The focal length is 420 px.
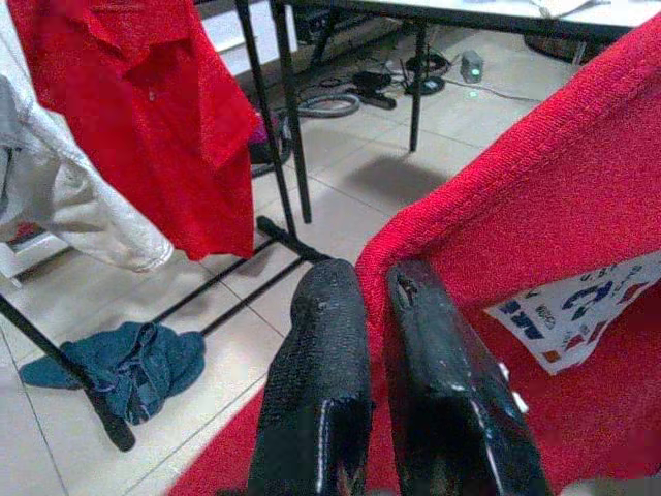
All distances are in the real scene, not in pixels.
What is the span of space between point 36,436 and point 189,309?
44.0 centimetres

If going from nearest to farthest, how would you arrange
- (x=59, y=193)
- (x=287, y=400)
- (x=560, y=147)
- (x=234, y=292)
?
(x=287, y=400) < (x=560, y=147) < (x=59, y=193) < (x=234, y=292)

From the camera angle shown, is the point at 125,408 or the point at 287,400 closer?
the point at 287,400

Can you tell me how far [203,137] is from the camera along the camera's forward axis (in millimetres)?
803

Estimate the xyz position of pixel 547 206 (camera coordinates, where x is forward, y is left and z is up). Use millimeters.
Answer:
(95, -49, 9)

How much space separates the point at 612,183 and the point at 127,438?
1061mm

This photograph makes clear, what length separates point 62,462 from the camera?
91.5 cm

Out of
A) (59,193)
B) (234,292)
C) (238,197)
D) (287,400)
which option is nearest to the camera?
(287,400)

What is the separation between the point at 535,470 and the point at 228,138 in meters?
0.83

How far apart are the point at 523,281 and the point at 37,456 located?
118.2 centimetres

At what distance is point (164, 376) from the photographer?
3.246 ft

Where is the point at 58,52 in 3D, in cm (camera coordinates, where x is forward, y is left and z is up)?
(74.3, 48.7, 34.5)

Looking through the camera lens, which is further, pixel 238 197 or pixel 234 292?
pixel 234 292

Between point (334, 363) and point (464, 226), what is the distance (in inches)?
1.88

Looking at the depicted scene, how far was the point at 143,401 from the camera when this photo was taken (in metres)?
0.96

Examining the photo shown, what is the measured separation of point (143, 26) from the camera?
71.8cm

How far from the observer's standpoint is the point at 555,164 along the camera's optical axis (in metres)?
0.09

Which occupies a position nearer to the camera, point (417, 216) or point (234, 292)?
point (417, 216)

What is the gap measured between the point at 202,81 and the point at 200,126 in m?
0.08

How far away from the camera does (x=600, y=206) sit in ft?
0.32

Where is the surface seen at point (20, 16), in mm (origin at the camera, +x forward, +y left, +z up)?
(712, 529, 390)

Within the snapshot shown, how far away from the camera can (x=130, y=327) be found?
1.11 metres

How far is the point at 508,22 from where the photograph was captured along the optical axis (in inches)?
23.99
